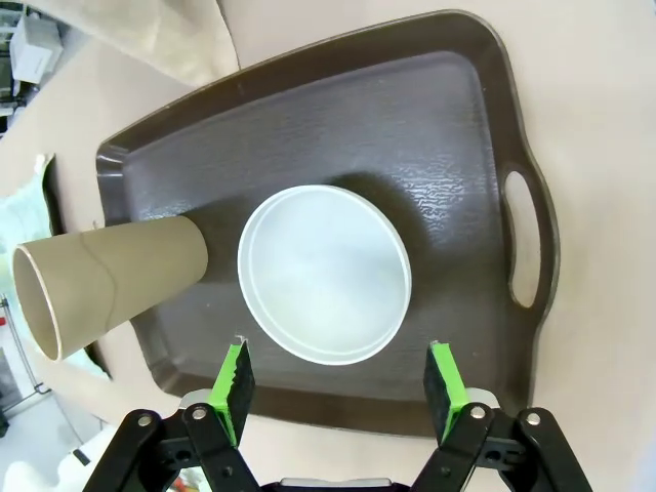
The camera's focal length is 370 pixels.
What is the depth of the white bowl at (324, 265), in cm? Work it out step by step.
Actual span: about 12.2 cm
Opposite edges: (324, 186), (324, 363)
Span in pixels = 363 - 186 = 177 px
Depth = focal length * actual span / span in pixels = 370 * 12.2 / 177 = 25.5 cm
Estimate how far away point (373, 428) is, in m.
0.31
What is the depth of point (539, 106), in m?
0.19
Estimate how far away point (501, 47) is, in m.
0.17
